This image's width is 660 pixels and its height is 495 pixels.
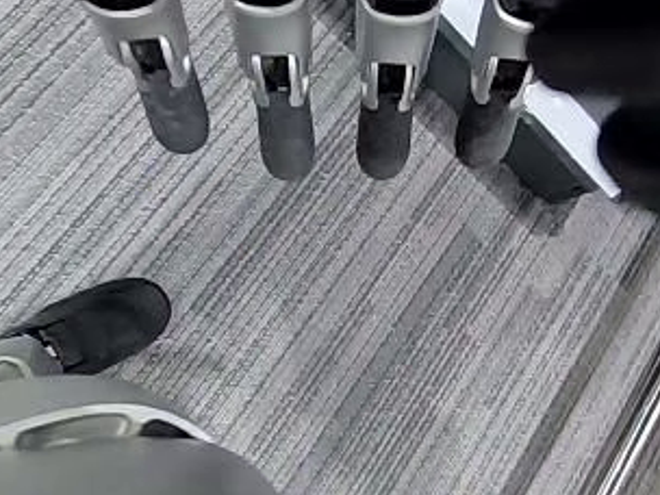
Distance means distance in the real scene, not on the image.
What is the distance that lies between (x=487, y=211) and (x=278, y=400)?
0.882ft

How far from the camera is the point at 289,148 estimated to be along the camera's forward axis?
184 mm

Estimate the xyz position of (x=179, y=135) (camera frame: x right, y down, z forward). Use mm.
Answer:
(-36, -27, 168)

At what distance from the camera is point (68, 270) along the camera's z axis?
54.4 cm

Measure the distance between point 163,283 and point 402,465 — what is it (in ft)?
0.863

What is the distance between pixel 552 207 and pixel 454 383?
0.207 metres

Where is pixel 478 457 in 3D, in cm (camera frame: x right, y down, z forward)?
(13.9, 19.6, 61.5)

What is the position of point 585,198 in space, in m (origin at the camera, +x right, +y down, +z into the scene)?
(0.263, -0.050, 0.695)

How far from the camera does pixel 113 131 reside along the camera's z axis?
565mm

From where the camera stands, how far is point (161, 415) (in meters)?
0.096

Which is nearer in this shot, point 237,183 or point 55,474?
point 55,474

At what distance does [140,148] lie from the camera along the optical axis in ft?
1.865

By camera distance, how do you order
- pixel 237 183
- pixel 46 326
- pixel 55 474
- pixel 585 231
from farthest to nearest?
pixel 585 231 > pixel 237 183 > pixel 46 326 > pixel 55 474

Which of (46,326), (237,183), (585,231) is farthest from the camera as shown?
(585,231)

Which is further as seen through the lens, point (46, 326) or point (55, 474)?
point (46, 326)

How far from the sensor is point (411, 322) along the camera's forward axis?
0.615 metres

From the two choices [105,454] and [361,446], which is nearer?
[105,454]

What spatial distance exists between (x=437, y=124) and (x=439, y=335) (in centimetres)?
19.9

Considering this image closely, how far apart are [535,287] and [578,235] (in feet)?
0.252

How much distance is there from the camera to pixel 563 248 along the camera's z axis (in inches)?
26.64

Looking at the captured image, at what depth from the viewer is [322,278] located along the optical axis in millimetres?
597

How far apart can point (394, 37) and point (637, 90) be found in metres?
0.094

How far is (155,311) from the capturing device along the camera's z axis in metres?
0.538
